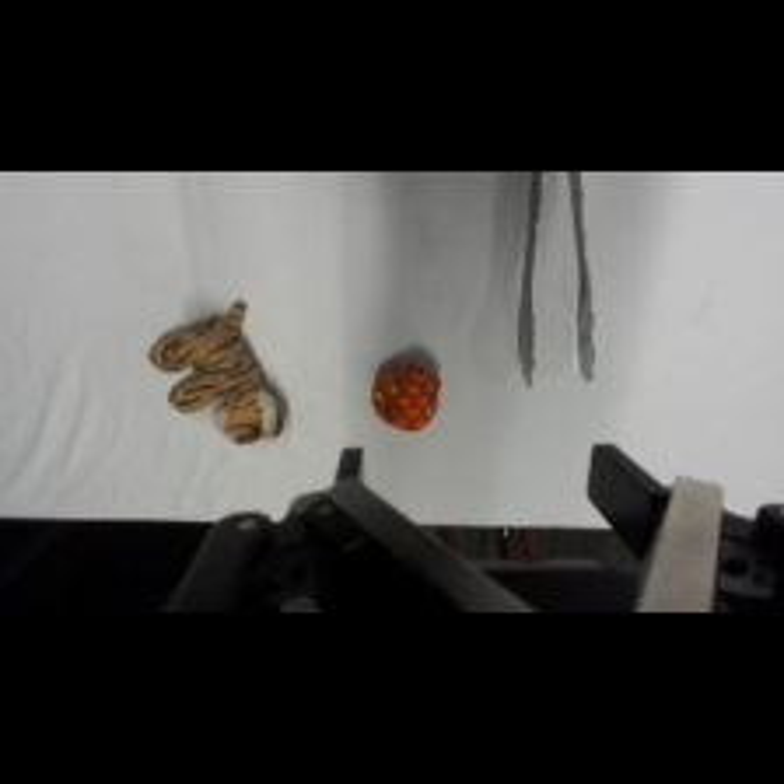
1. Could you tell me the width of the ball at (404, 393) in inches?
2.4 inches.
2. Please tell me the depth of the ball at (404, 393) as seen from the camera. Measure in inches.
15.3 inches.
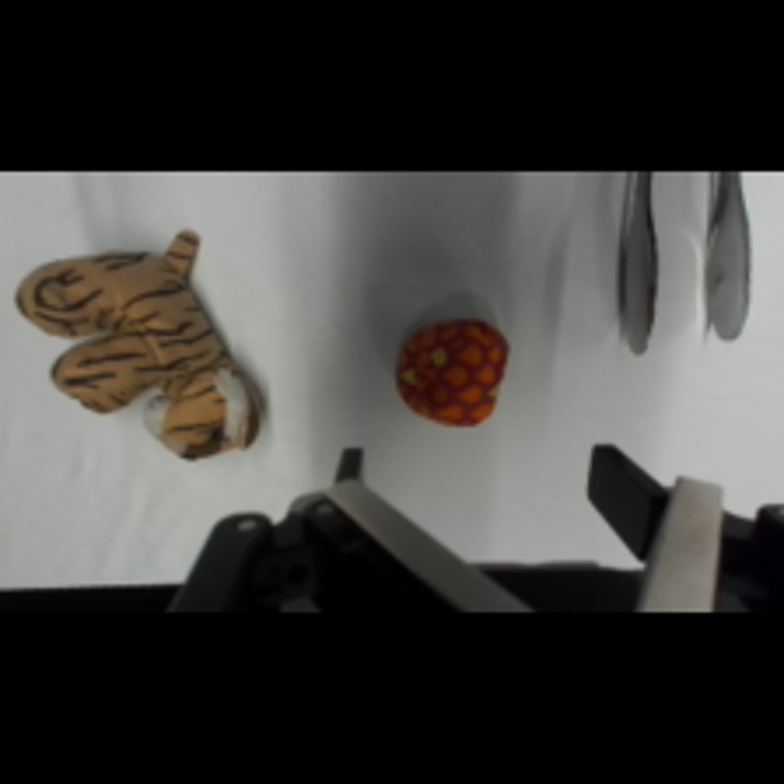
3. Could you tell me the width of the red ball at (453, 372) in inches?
2.5 inches.
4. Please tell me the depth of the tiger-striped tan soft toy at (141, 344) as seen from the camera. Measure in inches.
8.6 inches.
